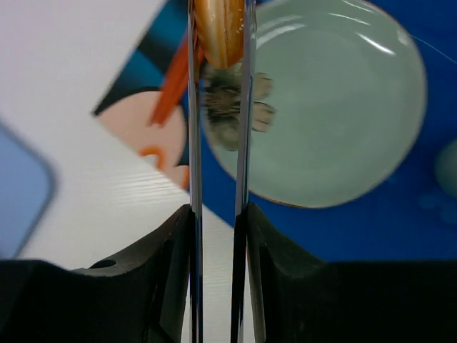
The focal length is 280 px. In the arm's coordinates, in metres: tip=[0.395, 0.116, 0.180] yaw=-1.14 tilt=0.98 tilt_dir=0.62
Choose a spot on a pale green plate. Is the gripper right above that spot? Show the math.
Pale green plate: pixel (343, 66)
Spot straight below the gripper: (264, 203)
Error right in the picture ≈ 0.081 m
Error up in the picture ≈ 0.130 m
Picture right, in the arm's axes = (cos(yaw), sin(yaw)) = (cos(-1.14), sin(-1.14)) = (0.418, -0.909)
Picture up, in the arm's axes = (-sin(yaw), cos(yaw)) = (0.909, 0.418)
Move = error right × picture right + error up × picture up = 0.081 × (0.418, -0.909) + 0.130 × (0.909, 0.418) = (0.152, -0.019) m
Target = tip + move = (0.395, 0.116) + (0.152, -0.019) = (0.547, 0.097) m
Length of the move = √(0.152² + (-0.019)²) = 0.153 m
Lined up (within 0.02 m)? 0.153 ≥ 0.02, so no
